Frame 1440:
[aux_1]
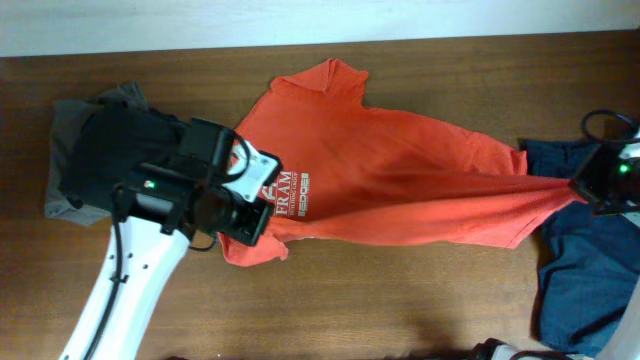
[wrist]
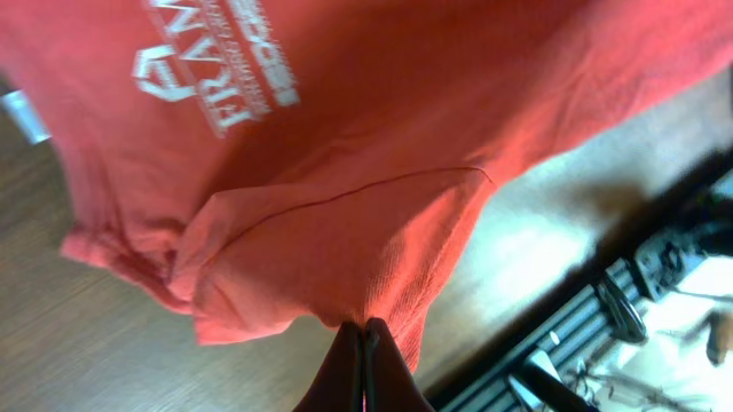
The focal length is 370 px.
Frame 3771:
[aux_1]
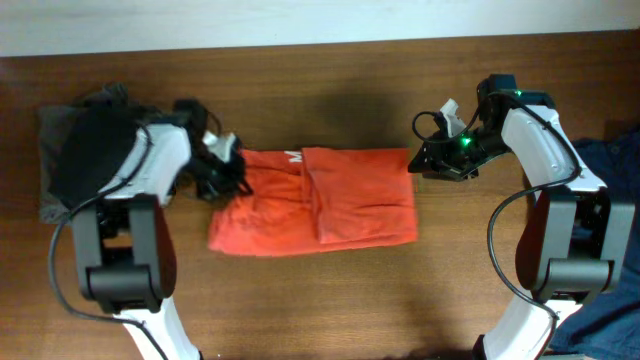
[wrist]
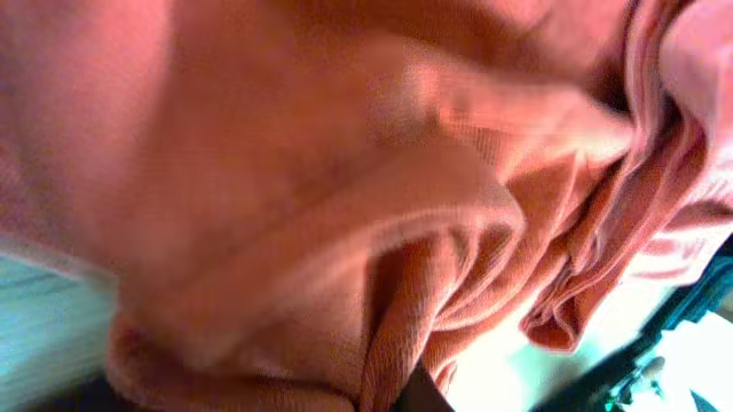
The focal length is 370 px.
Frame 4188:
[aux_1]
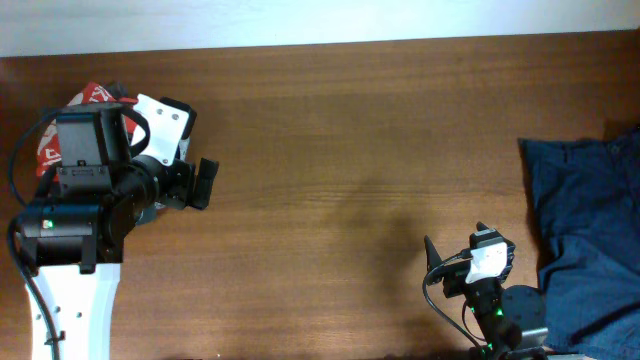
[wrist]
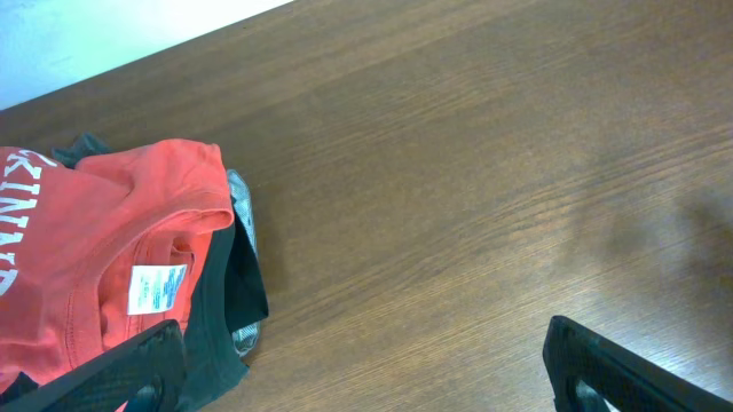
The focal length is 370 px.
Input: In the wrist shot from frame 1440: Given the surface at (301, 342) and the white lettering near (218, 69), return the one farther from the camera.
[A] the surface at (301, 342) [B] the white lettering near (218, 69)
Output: A
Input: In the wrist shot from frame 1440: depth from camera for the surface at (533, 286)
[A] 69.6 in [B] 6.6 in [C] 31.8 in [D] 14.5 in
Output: D
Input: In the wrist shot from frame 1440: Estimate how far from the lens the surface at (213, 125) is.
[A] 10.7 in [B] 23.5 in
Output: A
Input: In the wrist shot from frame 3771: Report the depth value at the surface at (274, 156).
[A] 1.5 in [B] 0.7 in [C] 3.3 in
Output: C
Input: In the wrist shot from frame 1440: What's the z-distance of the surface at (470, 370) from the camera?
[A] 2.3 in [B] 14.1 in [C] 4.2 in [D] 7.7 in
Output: B
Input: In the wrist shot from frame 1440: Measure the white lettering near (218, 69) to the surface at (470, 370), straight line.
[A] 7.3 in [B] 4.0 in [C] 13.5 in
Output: C
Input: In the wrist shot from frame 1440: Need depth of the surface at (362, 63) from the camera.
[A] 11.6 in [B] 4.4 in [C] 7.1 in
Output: A
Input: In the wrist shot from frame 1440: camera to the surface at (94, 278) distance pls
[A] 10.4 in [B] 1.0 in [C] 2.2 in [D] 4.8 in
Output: A
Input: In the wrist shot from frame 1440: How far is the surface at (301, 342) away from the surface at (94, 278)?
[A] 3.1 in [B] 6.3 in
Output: B
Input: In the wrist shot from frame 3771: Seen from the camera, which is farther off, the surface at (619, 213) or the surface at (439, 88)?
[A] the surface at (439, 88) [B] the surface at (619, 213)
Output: B
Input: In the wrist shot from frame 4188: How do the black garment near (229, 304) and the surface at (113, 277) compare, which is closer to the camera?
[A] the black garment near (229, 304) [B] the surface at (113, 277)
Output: B
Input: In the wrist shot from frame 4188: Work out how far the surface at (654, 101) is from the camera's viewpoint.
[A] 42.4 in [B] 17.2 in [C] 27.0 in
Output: B
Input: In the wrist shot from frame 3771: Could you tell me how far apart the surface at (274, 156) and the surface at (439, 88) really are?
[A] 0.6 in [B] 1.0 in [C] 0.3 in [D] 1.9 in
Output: D
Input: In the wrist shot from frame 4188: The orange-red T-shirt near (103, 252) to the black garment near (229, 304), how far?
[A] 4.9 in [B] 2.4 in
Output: A
